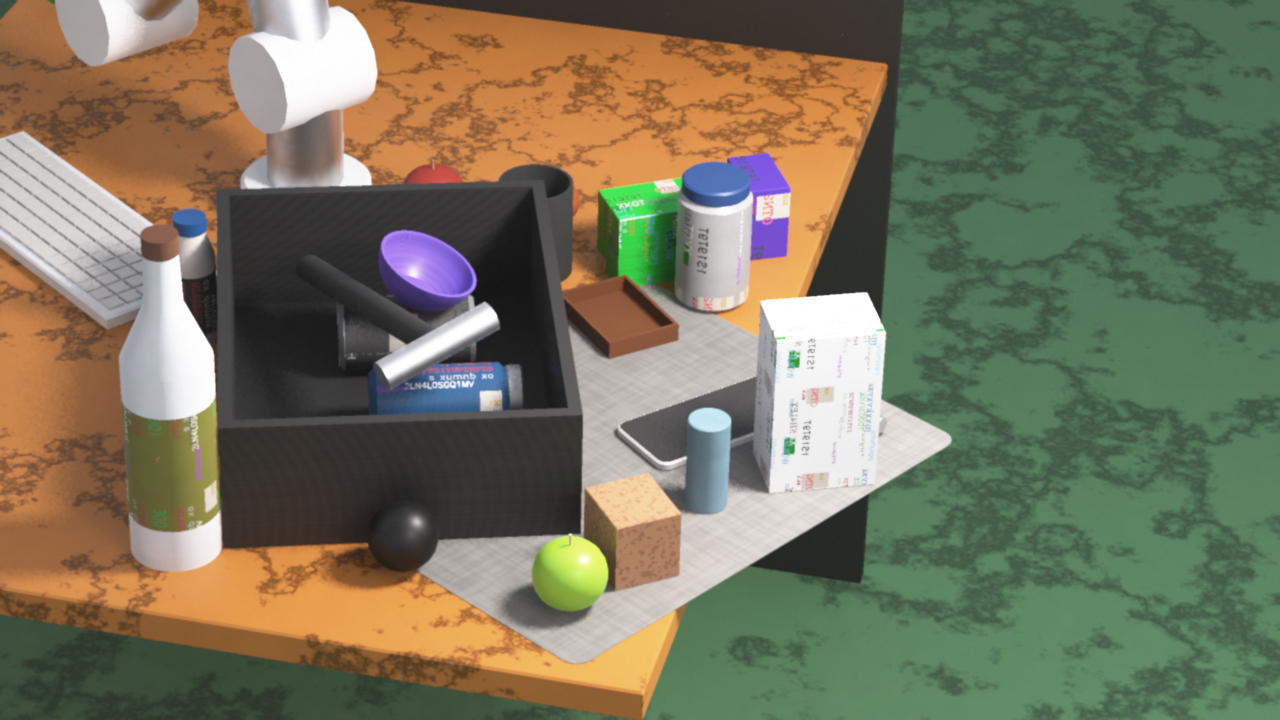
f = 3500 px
Question: What's the camera's distance to the box near [633, 530] in feet?
Answer: I'd estimate 9.4 ft.

Question: Is the box near [633, 530] small enough across to fit a 0.2 ft opening?
Answer: No

Question: Estimate how far from the lens the bottle near [197, 270] is. I need it in feet.
Answer: Roughly 10.3 ft from the viewpoint.

